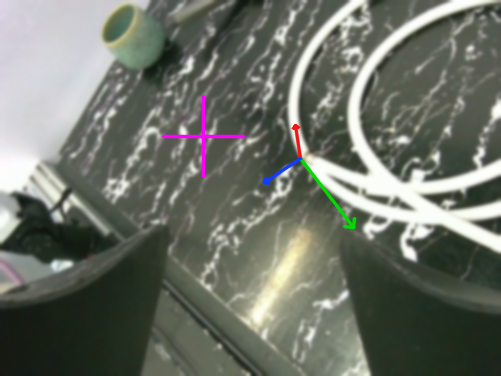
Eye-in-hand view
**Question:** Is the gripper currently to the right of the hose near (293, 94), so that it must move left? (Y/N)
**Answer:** N

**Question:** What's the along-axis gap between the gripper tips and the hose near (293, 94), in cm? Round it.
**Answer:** 30

